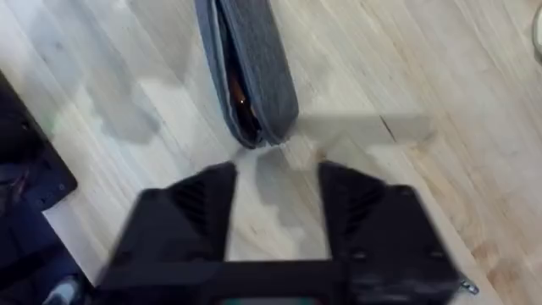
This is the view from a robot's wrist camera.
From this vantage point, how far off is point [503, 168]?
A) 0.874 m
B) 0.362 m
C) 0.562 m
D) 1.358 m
B)
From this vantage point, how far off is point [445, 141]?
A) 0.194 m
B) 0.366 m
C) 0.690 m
B)
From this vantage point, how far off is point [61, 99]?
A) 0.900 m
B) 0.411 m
B)
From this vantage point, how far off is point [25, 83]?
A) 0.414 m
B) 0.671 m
A)
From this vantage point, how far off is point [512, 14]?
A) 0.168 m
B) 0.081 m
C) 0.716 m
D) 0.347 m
D)
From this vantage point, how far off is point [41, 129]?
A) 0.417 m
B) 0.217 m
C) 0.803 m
A)
